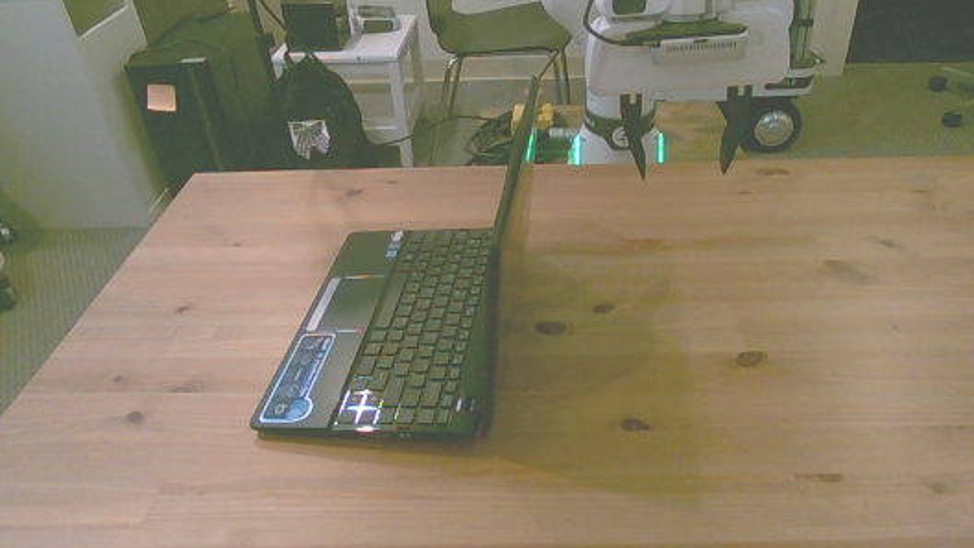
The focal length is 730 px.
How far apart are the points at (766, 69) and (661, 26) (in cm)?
11.3
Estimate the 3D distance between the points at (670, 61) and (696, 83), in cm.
3.5
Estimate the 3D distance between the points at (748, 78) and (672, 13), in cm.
10.9
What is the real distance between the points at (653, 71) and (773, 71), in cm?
11.6
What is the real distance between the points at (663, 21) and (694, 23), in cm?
2.9
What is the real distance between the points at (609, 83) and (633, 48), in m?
0.040
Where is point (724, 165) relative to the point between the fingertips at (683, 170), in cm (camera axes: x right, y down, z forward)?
3.9, -0.5, -1.6
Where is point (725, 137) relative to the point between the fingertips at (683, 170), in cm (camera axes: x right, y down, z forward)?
3.7, -3.2, -3.1
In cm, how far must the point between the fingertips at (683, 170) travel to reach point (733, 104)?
8.8
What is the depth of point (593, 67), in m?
0.702
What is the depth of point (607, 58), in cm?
70.1
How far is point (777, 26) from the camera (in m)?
0.684
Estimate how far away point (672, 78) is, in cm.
70.9
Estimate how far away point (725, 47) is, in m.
0.694
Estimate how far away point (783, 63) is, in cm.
70.0
